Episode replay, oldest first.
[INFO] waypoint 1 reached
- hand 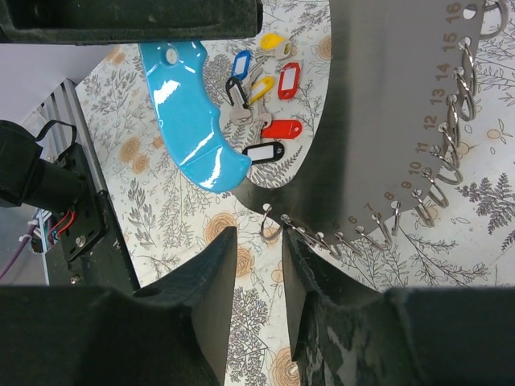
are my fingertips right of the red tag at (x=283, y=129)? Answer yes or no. no
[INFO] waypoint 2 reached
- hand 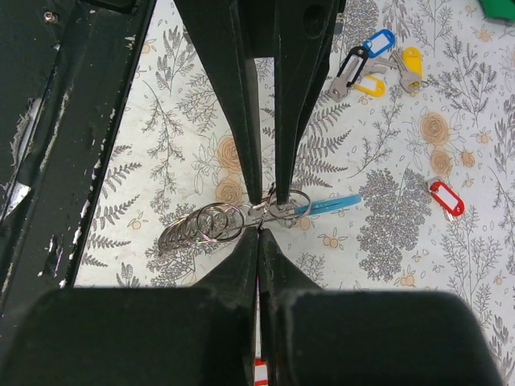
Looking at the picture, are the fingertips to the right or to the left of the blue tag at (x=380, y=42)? left
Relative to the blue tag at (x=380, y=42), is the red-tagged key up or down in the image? down
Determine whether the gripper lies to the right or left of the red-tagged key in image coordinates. left
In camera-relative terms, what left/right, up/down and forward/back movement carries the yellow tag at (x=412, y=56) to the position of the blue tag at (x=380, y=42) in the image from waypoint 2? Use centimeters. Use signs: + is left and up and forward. [+4, +1, -1]
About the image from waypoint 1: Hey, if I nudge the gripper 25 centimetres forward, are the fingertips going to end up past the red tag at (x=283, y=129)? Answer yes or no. yes
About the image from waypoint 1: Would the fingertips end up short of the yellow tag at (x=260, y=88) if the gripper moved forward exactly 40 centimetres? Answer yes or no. no
